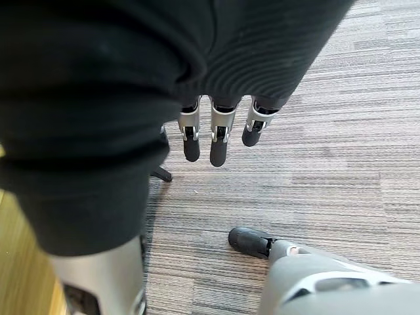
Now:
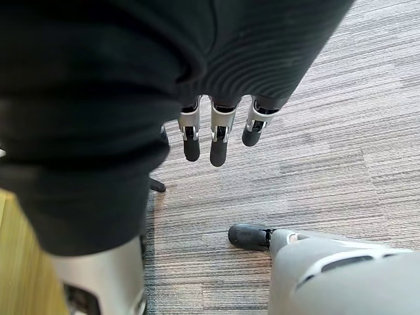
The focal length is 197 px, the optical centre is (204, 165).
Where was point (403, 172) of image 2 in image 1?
[417, 204]
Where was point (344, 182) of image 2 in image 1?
[356, 204]
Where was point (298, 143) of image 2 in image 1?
[315, 155]
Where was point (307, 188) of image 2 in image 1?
[316, 203]
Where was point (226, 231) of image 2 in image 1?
[226, 232]
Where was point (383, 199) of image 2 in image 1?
[392, 227]
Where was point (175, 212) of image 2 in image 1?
[178, 204]
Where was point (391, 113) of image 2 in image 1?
[417, 141]
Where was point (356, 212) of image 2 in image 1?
[361, 236]
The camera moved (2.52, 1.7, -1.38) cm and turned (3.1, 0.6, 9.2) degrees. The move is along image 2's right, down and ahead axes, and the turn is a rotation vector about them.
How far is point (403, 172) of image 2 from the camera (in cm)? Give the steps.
In image 1: (417, 204)
Lens distortion: too large to triangulate
Depth by eye ~ 44.8 cm
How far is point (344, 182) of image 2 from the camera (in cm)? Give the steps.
In image 1: (356, 204)
Lens distortion: small
Without the rotation = (356, 204) rotated by (-3.1, -0.6, -9.2) degrees = (359, 190)
Disparity in x = 359 - 344 = 15 px
Pixels from centre = 359 - 204 = 155 px
Depth = (focal length * move right - pixels from centre * move ahead) / disparity = (197 * 2.52 - 155 * (-1.38)) / 15 = (496.44 - (-213.9)) / 15 = 710.34 / 15 = 47.4 cm
